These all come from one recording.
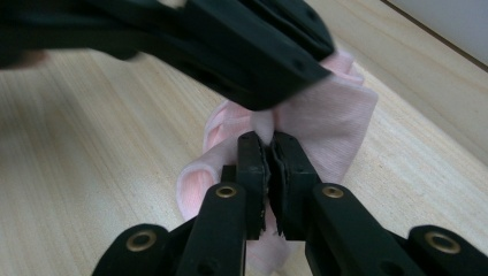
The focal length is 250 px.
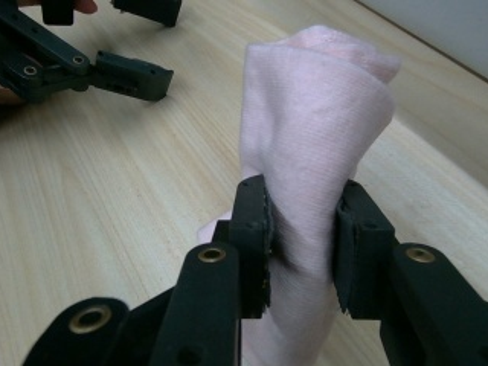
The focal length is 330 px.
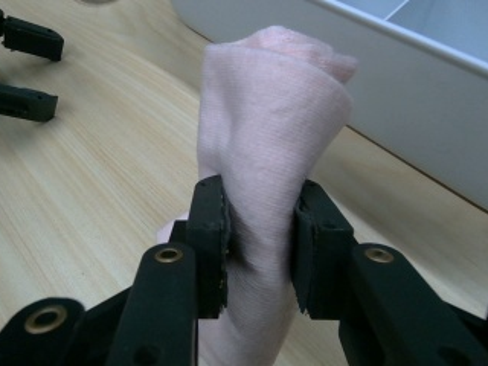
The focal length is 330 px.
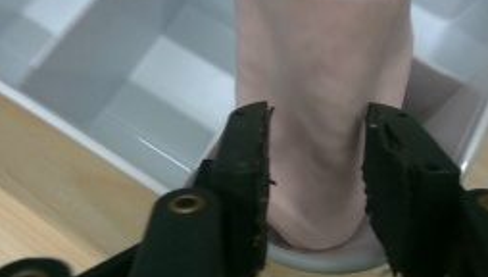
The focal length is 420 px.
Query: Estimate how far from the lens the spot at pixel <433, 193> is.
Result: Roughly 2.6 in.
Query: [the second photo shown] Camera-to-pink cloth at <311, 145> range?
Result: Roughly 3.2 in.
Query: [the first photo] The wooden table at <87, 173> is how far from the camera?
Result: Roughly 5.4 in.
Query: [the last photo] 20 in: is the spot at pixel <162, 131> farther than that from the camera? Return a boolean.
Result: False
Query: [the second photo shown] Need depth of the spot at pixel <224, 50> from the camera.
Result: Roughly 8.3 in.
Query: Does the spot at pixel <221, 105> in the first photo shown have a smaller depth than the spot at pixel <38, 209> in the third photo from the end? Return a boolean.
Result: True
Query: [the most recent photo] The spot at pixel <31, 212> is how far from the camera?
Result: Roughly 7.1 in.
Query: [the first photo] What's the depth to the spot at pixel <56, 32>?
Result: Roughly 1.8 in.
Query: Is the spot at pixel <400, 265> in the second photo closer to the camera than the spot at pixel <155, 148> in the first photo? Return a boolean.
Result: True
